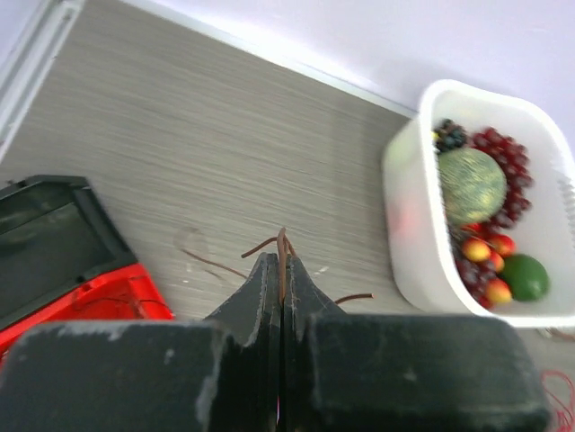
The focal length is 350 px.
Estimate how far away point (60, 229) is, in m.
0.411
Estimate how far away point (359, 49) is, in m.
0.581
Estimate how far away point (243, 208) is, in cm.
49.9
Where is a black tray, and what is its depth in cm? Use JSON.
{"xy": [60, 240], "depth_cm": 40.8}
